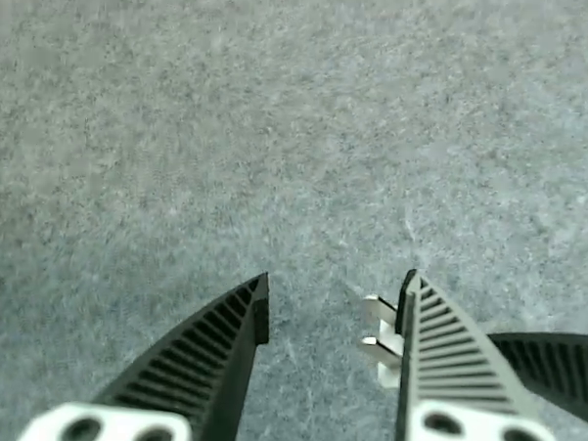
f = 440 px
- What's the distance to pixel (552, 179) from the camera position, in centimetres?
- 23.3 cm
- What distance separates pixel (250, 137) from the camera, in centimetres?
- 24.7 cm
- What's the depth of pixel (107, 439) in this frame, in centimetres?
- 6.9 cm
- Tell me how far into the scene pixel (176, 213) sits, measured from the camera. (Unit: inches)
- 9.3 in
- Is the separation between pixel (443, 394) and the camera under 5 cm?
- no
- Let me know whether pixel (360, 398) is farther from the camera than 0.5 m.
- no
